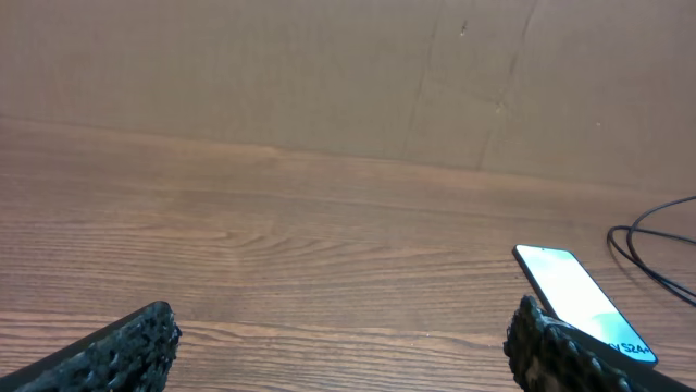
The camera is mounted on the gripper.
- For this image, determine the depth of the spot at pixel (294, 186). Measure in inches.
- 19.8 inches
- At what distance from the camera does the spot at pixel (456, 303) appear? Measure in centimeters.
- 35.1 centimeters
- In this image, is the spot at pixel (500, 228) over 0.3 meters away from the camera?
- yes
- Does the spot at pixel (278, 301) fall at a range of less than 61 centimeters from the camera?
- yes
